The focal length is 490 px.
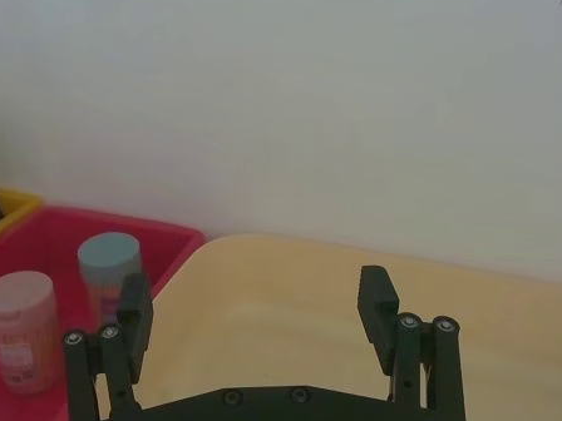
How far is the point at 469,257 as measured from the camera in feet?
1.290

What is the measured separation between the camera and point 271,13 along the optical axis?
0.354 meters

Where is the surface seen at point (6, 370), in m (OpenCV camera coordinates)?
(-0.197, 0.116, 0.340)

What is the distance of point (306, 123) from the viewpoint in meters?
0.385

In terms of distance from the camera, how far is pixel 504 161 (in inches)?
13.84

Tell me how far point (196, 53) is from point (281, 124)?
0.089 metres

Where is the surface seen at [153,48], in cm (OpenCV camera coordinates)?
(-10.6, -13.5, 39.6)

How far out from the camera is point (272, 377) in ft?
1.275

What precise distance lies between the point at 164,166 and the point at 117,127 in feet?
0.186

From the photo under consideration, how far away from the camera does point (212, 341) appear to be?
0.414m

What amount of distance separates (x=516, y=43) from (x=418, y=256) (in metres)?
0.172

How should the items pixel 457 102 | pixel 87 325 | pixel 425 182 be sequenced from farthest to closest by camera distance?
pixel 87 325, pixel 425 182, pixel 457 102

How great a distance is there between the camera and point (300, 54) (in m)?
0.361

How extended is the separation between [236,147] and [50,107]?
0.190 meters

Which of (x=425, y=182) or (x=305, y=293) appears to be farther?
(x=305, y=293)

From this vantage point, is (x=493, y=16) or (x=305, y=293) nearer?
(x=493, y=16)

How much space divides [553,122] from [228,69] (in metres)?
0.229

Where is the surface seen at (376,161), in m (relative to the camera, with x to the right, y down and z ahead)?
(0.072, -0.038, 0.382)

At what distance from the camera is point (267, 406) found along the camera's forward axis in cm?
11.4

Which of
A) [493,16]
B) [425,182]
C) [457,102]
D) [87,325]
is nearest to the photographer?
[493,16]

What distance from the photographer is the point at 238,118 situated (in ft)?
1.315

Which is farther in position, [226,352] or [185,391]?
[226,352]

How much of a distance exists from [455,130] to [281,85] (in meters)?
0.130
